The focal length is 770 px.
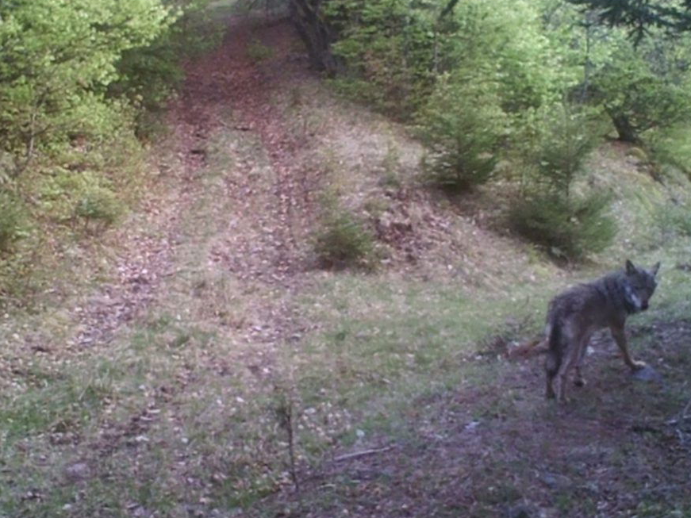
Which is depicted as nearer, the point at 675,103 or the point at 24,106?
the point at 24,106

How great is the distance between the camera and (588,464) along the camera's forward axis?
16.1ft

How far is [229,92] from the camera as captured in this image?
2183cm

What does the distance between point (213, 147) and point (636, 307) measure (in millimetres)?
12972

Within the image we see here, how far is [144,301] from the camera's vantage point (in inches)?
412

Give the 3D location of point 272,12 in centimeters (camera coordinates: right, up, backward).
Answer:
(-256, 869, -2716)

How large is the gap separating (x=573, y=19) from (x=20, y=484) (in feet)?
58.0

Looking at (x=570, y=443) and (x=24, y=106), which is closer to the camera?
(x=570, y=443)

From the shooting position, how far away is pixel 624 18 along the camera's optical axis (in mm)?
7734

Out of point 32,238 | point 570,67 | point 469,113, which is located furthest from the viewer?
point 570,67

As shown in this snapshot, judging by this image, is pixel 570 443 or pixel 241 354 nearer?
pixel 570 443

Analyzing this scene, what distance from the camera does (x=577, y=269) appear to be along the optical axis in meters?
13.7

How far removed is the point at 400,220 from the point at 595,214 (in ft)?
12.3

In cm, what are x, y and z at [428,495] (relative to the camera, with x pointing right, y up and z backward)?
(52, -147, -479)

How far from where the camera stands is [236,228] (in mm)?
13724

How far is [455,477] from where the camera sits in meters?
4.99

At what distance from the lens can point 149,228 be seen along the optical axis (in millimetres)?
13352

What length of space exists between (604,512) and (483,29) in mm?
14563

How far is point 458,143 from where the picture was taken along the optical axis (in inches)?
560

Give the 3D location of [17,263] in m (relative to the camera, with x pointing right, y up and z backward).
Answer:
(-4.19, -0.06, -10.08)

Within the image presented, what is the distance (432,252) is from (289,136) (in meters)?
6.66

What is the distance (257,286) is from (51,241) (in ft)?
9.90

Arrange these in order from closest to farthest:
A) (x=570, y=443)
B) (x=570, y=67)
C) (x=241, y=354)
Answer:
(x=570, y=443) < (x=241, y=354) < (x=570, y=67)
